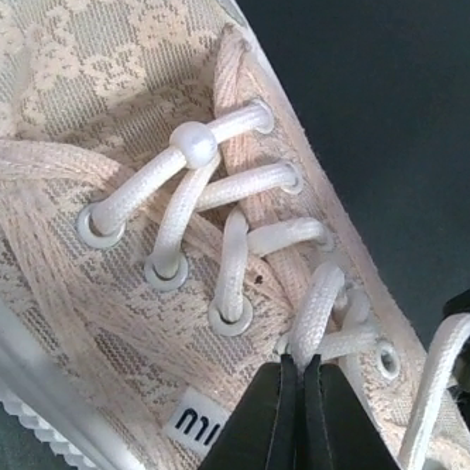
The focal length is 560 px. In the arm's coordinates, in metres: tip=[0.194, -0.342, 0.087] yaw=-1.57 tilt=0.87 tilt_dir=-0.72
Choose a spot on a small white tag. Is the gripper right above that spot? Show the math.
Small white tag: at (198, 421)
Going straight down, the gripper lands at: (234, 376)
Offset right in the picture ~ -0.007 m
Offset up in the picture ~ -0.008 m
Picture right, in the arm's axes = (cos(yaw), sin(yaw)) = (cos(-1.57), sin(-1.57)) = (0.001, -1.000)
Picture up, in the arm's axes = (-sin(yaw), cos(yaw)) = (1.000, 0.001)
Move = offset right * picture right + offset up * picture up = -0.007 * (0.001, -1.000) + (-0.008) * (1.000, 0.001) = (-0.008, 0.007) m
New position = tip + move = (0.194, -0.342) + (-0.008, 0.007) = (0.186, -0.335) m
Distance to move = sqrt((-0.008)**2 + 0.007**2) = 0.011 m
Lined up (within 0.02 m)? 0.011 < 0.02, so yes
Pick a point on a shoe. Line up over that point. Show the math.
Shoe: at (88, 189)
Going straight down, the gripper lands at: (234, 376)
Offset right in the picture ~ -0.029 m
Offset up in the picture ~ 0.037 m
Picture right, in the arm's axes = (cos(yaw), sin(yaw)) = (cos(-1.57), sin(-1.57)) = (0.001, -1.000)
Picture up, in the arm's axes = (-sin(yaw), cos(yaw)) = (1.000, 0.001)
Move = offset right * picture right + offset up * picture up = -0.029 * (0.001, -1.000) + 0.037 * (1.000, 0.001) = (0.037, 0.029) m
New position = tip + move = (0.194, -0.342) + (0.037, 0.029) = (0.231, -0.313) m
Distance to move = sqrt(0.037**2 + 0.029**2) = 0.047 m
Already lined up (within 0.02 m)? 0.047 >= 0.02, so no
